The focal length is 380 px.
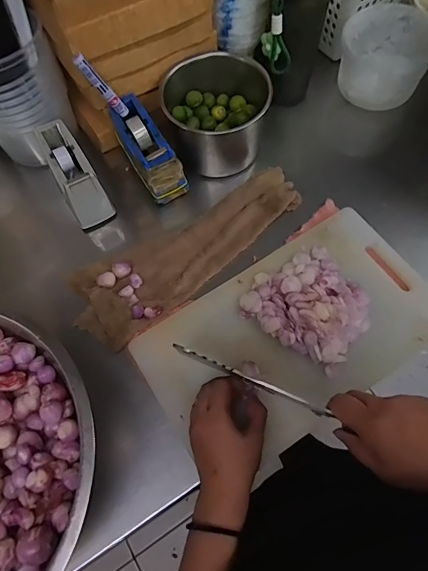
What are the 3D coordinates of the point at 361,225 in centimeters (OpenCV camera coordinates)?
(20.6, -8.4, 54.1)

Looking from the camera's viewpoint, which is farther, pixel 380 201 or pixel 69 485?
pixel 380 201

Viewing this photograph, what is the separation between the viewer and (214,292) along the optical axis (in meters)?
0.51

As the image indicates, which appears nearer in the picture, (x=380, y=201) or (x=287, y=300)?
(x=287, y=300)

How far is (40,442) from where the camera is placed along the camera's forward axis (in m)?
0.39

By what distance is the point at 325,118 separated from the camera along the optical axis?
28.41 inches

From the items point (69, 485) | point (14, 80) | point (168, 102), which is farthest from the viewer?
point (168, 102)

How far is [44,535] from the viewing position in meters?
0.34

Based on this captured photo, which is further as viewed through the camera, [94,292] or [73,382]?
[94,292]

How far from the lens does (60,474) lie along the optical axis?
0.37 m

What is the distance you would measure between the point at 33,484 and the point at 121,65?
51.3cm

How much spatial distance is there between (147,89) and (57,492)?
0.54 m

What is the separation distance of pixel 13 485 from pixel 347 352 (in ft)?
1.28

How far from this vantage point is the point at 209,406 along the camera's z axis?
390mm

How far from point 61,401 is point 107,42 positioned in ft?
1.44

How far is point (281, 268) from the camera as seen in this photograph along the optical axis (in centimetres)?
51.4

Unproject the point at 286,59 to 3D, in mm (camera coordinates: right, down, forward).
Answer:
(107, -335, 573)

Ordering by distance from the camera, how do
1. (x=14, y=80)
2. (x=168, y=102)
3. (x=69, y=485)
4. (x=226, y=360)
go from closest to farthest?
1. (x=69, y=485)
2. (x=226, y=360)
3. (x=14, y=80)
4. (x=168, y=102)

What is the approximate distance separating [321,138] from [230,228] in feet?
1.09

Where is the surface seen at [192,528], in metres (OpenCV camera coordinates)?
(-0.021, 0.235, 0.365)

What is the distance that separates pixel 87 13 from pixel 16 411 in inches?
18.15

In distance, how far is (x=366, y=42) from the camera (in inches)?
23.28

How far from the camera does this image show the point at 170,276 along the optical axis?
0.53 metres
